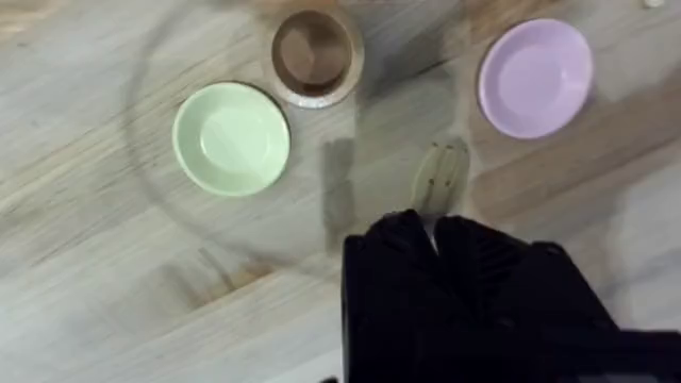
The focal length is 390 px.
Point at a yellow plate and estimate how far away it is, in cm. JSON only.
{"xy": [231, 139], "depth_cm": 27.6}
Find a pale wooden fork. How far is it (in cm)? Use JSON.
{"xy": [438, 177], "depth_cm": 19.1}
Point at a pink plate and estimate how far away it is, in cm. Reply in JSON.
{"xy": [534, 77], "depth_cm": 27.2}
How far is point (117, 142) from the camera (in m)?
0.275
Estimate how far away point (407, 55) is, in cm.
26.8
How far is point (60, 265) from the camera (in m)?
0.302
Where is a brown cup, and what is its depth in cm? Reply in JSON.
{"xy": [311, 55], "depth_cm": 25.4}
